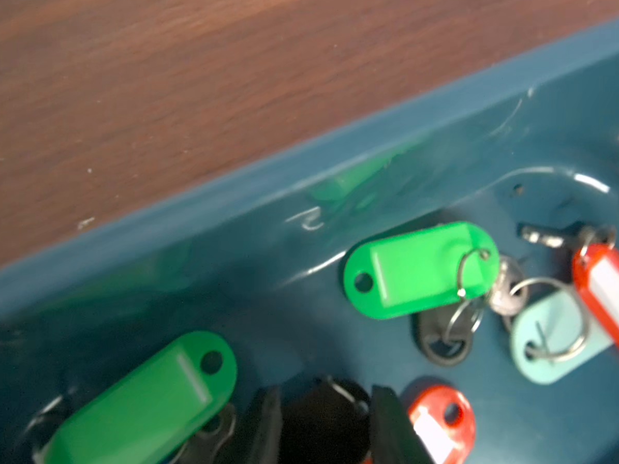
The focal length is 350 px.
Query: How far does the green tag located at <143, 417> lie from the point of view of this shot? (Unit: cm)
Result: 8.8 cm, roughly.
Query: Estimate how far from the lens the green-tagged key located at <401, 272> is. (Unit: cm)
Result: I'd estimate 10.6 cm.
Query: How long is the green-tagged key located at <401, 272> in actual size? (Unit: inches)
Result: Somewhere around 1.9 in.
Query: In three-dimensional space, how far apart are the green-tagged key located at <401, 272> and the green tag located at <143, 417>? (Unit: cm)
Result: Roughly 7.8 cm.
